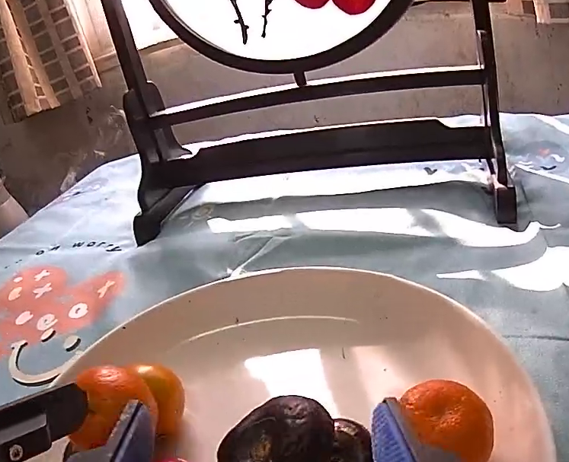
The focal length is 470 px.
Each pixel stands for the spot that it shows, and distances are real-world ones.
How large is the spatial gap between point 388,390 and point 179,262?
0.716 ft

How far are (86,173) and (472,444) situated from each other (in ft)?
3.75

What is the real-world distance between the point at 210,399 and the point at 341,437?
0.09 meters

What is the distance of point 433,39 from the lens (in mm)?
920

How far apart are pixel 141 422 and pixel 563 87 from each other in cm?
107.3

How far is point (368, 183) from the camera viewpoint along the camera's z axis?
44.5 centimetres

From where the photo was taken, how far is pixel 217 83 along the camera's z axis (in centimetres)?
109.8

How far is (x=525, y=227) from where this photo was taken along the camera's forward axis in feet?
1.09

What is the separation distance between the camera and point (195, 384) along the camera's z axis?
0.836 feet

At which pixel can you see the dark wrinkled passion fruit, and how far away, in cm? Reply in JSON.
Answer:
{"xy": [284, 452], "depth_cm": 15.0}

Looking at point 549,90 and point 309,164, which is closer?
point 309,164

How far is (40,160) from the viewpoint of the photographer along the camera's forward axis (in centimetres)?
135.4

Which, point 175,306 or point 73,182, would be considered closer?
point 175,306

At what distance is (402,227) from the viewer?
1.184 feet

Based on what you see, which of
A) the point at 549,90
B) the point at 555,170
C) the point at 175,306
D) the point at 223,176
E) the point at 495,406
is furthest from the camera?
the point at 549,90

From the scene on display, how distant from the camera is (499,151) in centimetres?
35.5

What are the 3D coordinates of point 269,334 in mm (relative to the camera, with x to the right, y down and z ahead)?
(-9, 62, 275)

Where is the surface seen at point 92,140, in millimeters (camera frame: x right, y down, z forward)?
(-554, -276, 1273)
